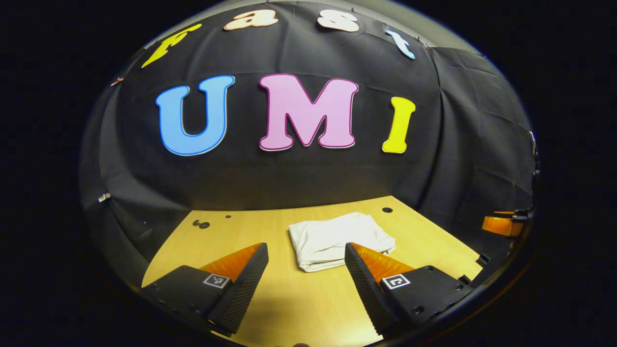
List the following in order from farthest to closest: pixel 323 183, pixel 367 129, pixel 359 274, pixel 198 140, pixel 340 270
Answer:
pixel 323 183 → pixel 367 129 → pixel 198 140 → pixel 340 270 → pixel 359 274

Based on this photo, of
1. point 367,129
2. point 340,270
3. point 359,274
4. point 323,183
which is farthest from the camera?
point 323,183

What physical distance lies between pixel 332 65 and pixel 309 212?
2.304ft

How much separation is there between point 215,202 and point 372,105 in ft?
2.723

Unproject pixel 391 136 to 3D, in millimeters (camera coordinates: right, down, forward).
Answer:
(362, -195, 582)

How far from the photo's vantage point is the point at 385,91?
1.596 ft

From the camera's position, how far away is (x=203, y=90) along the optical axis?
0.356 m

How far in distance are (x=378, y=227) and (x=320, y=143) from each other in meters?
0.422

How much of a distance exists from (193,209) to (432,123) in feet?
4.601

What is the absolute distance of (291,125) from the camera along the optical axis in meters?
0.483

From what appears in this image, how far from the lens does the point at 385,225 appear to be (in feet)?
1.836

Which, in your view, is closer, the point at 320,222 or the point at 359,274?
the point at 359,274

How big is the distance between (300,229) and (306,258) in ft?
0.446

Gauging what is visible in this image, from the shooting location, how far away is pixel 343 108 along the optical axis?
1.597 feet

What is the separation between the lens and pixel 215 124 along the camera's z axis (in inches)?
16.57

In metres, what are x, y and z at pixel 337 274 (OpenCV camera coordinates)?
(0.084, 0.319, 0.348)

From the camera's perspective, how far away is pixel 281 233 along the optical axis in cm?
54.4

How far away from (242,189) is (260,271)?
1.762 feet

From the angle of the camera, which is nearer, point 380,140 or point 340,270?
point 340,270

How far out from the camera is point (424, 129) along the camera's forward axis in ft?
1.982

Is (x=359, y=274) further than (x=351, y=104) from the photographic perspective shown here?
No

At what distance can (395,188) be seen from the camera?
2.462 feet

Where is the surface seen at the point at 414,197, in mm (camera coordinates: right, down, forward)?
(663, 154, 789)
